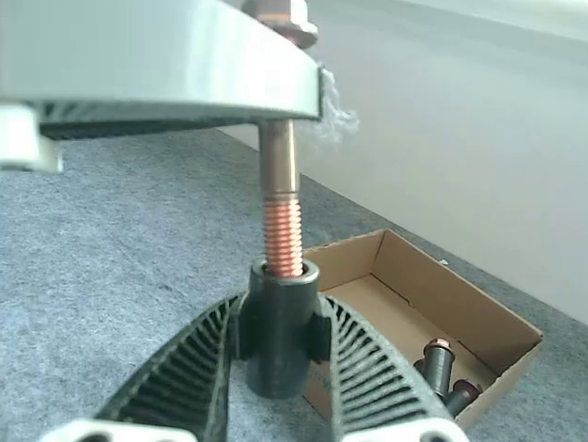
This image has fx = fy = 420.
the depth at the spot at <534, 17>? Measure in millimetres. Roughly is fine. about 376 mm
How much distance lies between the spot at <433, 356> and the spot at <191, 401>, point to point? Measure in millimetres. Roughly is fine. about 228 mm
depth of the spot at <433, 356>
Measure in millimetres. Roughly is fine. about 275 mm
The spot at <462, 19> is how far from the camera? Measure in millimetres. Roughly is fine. about 425 mm
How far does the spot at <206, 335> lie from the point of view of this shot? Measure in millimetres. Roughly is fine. about 103 mm
